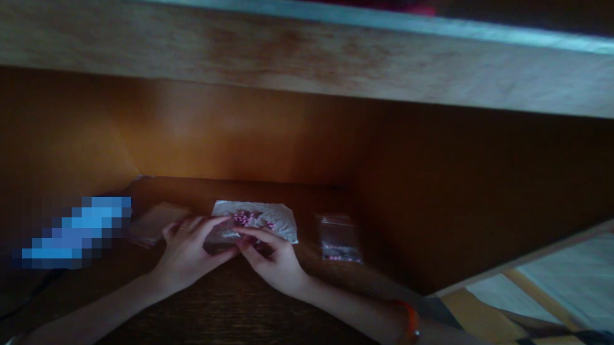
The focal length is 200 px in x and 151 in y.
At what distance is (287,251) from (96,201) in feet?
1.130

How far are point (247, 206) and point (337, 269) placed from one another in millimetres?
234

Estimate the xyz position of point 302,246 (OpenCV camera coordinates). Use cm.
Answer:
(-0.8, 18.1, 35.1)

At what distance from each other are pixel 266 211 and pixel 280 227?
60 millimetres

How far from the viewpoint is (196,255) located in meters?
0.216

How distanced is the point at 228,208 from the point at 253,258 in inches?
7.73

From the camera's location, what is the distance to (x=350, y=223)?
1.332ft

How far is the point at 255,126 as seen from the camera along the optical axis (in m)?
0.452

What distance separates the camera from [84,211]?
254mm

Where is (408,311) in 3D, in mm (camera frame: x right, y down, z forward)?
(111, 205, 226)

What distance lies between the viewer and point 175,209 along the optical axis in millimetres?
339

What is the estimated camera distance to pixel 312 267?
0.309m

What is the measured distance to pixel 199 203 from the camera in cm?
39.8

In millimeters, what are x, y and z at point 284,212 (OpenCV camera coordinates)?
(-50, 117, 426)

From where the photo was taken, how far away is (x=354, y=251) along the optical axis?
1.150 ft

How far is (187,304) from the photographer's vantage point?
203 millimetres
